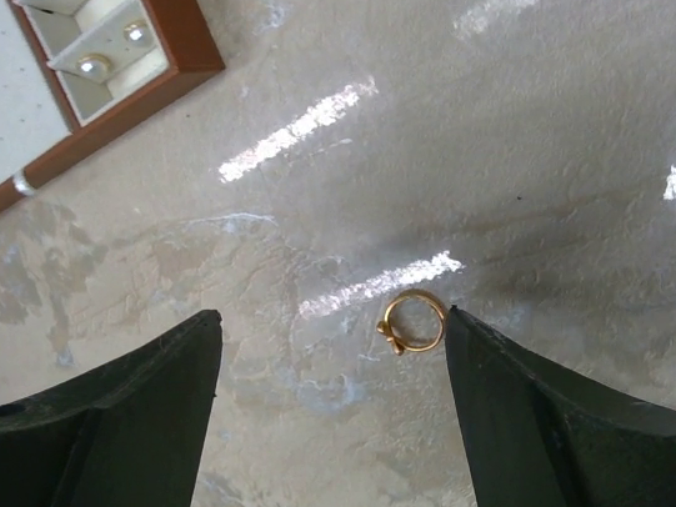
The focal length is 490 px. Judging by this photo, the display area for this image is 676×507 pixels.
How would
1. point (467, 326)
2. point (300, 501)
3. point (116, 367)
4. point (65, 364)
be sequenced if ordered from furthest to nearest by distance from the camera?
point (65, 364) → point (300, 501) → point (467, 326) → point (116, 367)

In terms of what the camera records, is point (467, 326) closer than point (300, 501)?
Yes

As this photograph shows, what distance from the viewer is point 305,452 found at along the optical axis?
0.744 ft

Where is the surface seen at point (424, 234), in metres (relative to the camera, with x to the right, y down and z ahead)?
(0.029, -0.006, 0.164)

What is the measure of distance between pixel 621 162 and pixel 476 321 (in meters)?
0.058

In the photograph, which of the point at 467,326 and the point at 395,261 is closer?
the point at 467,326

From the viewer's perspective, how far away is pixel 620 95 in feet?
0.415

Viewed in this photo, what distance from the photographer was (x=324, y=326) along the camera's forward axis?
19.6 centimetres

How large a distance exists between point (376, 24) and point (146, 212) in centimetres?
13.0

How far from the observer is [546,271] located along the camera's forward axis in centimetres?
15.0

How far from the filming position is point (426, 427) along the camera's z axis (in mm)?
191

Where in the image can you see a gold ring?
(412, 319)

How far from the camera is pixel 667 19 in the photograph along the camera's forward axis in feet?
0.385

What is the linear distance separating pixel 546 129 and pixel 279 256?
106mm

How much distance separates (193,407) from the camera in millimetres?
118

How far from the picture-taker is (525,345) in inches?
6.35

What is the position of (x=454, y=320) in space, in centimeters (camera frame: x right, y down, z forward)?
(3.3, 1.9, 14.1)

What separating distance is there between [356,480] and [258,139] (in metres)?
0.153
